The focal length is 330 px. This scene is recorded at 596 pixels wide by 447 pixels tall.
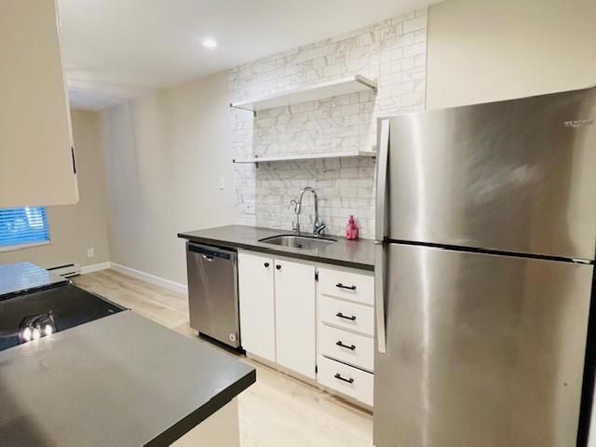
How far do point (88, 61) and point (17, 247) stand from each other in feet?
9.58

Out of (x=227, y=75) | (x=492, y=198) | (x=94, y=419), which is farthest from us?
(x=227, y=75)

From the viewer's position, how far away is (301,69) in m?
2.67

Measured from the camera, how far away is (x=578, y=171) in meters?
1.12

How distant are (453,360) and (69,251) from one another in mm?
5365

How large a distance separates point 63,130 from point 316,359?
1.94 metres

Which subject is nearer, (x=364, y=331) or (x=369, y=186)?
(x=364, y=331)

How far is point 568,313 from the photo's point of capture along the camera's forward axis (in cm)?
119

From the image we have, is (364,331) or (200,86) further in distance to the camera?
(200,86)

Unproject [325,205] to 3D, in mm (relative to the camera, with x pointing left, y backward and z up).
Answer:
(-223, -2646, 148)

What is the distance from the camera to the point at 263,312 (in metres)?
2.41

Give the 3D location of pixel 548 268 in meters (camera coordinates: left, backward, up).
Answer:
(-0.93, -1.21, -0.17)

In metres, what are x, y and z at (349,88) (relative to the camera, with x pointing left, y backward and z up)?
(-0.37, -2.31, 0.96)

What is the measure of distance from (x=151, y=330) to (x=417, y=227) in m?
1.14

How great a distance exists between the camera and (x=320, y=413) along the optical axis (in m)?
2.02

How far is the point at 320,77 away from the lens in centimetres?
257

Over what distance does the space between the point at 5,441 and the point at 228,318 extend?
210 centimetres

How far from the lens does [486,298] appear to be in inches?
52.6

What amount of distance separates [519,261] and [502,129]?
508mm

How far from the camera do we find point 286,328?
2.29 m

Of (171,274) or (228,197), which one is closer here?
(228,197)

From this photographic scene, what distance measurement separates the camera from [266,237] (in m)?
2.67

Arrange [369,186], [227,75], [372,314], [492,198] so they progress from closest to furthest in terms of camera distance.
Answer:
[492,198] → [372,314] → [369,186] → [227,75]
